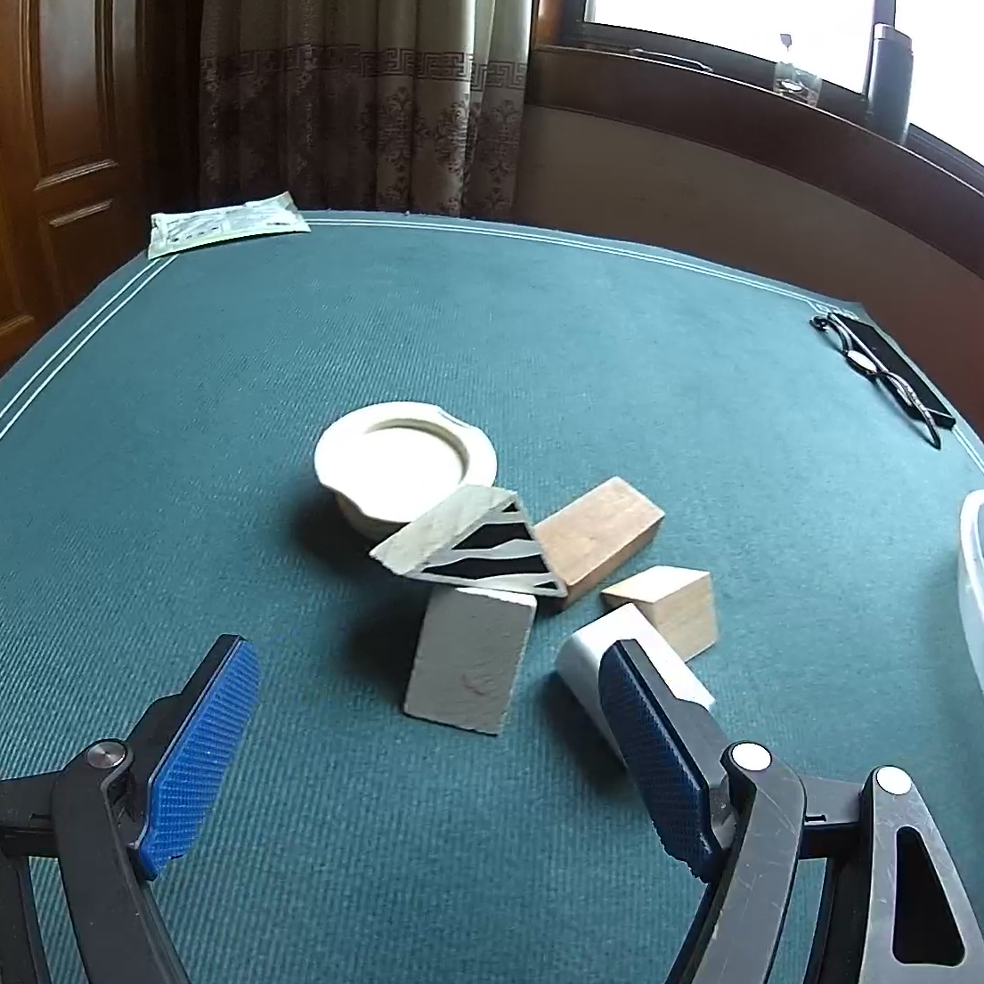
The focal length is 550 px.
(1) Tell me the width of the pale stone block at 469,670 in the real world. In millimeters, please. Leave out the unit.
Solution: 30
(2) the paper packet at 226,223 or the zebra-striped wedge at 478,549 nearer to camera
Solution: zebra-striped wedge
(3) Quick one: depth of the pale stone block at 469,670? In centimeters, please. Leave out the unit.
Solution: 15.0
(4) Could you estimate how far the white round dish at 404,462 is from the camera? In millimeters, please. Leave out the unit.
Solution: 202
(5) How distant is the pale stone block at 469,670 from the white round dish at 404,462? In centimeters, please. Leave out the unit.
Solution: 8.3
